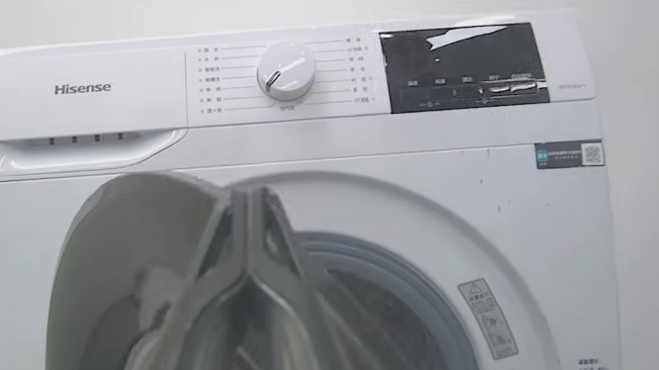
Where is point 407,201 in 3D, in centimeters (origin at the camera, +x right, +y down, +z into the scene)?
(7.3, 1.6, 48.7)

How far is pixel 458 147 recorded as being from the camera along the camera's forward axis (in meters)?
0.483

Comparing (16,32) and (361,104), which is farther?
(16,32)

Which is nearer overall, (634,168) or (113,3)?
(113,3)

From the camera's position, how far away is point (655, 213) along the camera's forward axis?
1.155 meters

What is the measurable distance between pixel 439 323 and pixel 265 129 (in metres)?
0.254

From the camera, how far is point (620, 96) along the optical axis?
1.130m

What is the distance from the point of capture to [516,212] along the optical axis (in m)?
0.488

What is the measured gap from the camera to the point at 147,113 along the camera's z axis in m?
0.454

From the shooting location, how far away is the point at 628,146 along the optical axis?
1140mm

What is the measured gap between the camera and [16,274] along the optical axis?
42.6 cm

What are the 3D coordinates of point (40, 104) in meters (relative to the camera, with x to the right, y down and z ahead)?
(-0.285, -0.079, 0.443)

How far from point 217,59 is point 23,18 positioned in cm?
76.7

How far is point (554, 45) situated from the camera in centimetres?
51.1

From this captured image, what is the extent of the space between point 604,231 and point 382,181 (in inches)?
8.52

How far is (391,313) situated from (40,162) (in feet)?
1.209

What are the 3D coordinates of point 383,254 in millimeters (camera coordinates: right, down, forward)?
(50, 68, 489)

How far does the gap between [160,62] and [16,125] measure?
0.154 m

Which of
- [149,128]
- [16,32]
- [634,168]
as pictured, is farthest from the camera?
[634,168]

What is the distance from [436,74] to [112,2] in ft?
2.620

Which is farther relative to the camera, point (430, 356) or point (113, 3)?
point (113, 3)

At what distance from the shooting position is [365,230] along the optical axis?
0.487 meters

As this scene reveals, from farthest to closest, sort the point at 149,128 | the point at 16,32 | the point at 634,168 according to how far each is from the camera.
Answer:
the point at 634,168 > the point at 16,32 > the point at 149,128
